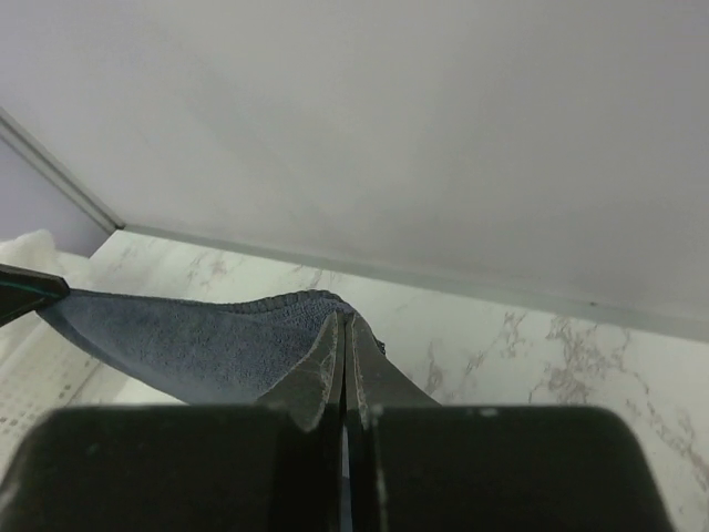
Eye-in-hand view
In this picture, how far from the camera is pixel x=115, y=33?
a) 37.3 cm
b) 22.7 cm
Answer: a
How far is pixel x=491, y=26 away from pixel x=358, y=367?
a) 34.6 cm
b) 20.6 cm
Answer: b
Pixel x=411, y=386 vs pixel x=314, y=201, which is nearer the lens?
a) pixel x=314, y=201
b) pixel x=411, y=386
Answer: b
